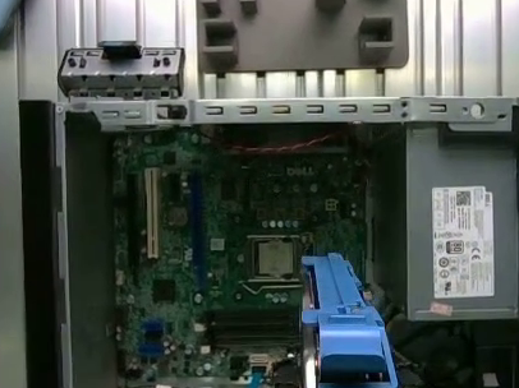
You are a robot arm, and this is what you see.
In camera coordinates, the motherboard at (219,217) has a depth of 494 millimeters.
In camera coordinates, the white sticker at (463,208) has a depth of 352 millimeters.
At its longest, the white sticker at (463,208) measures roughly 76 millimeters.
The white sticker at (463,208) is roughly 41 millimeters across.
